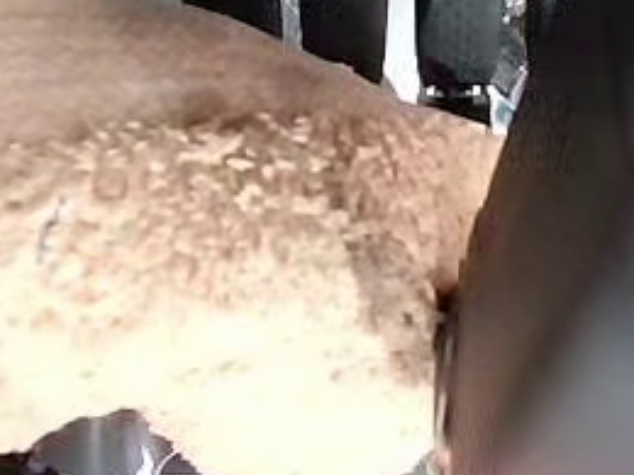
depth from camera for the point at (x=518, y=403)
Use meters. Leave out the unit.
0.08
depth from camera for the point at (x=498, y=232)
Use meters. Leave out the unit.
0.07
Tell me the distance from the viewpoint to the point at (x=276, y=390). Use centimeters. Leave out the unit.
9
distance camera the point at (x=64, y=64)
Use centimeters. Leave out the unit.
8
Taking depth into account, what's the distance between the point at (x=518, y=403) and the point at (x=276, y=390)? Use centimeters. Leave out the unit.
3
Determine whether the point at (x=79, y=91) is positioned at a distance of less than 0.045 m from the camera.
No
